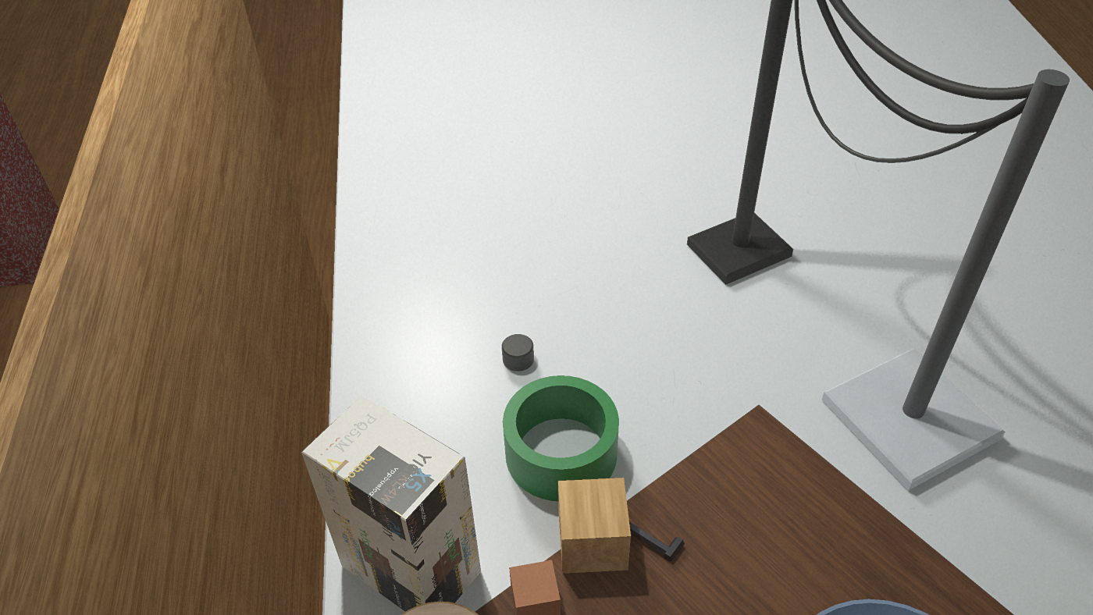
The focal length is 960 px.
Please tell me the depth of the hex key at (x=656, y=543) as seen from the camera. (Unit: cm) Roughly is fine. Format: JSON

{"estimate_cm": 77}

Please estimate how far the hex key at (x=656, y=543) lies from the cube at (x=535, y=589). (Unit: cm) Roughly is fine. Format: JSON

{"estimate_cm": 11}

Find the distance between the cube at (x=535, y=589) and the camera. (Unit: cm) Roughly is fine. Format: JSON

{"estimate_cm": 72}

If I drew a straight line from the block at (x=593, y=525) to the spot at (x=877, y=248), how long would it be in cm? Roughly is fine. Format: JSON

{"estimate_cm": 48}

Judging from the image, how far is the spot at (x=510, y=422) from the spot at (x=433, y=535) in cm? Roughly is fine. Format: JSON

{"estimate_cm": 17}

Does the spot at (x=510, y=422) lie beyond 40cm of the camera? Format: JSON

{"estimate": true}

